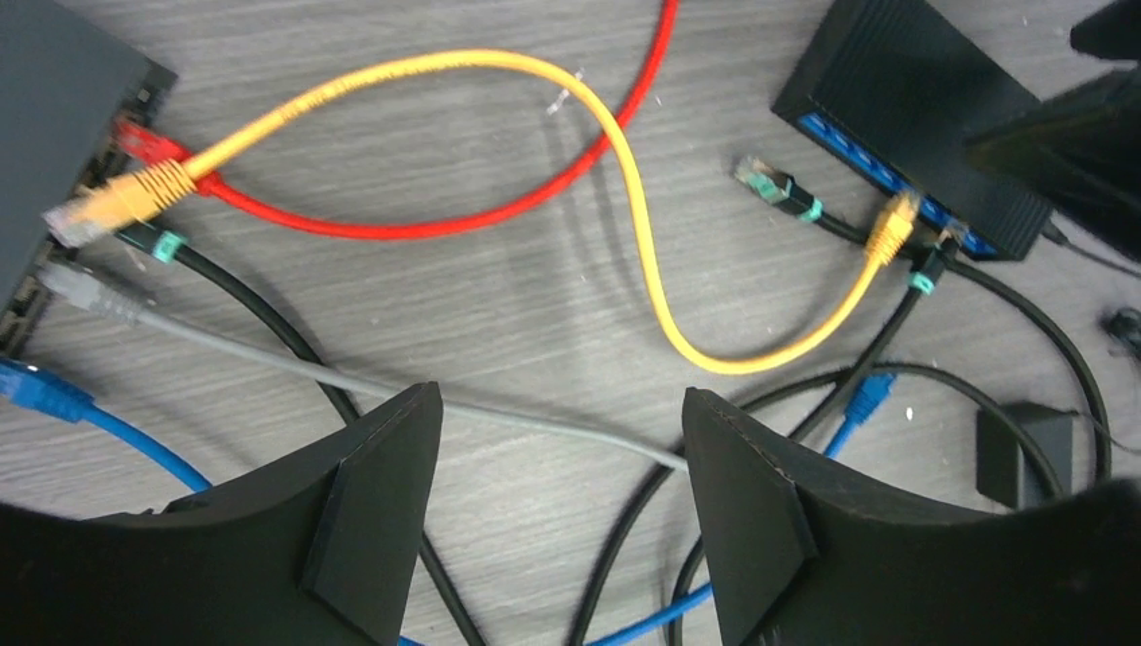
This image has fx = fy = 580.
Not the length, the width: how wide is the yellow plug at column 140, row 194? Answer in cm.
About 1.6 cm across.

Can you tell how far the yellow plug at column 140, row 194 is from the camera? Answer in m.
It's about 0.199 m away.

